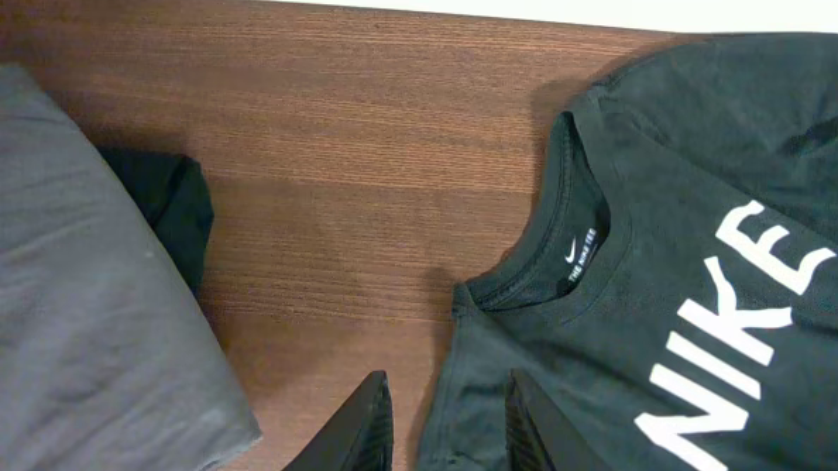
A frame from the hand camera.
To line up with the T-shirt located at (x=691, y=299), the gripper must shift right.
The lateral offset of the black garment located at (x=161, y=176) from the gripper fingertips is 0.196 m left.
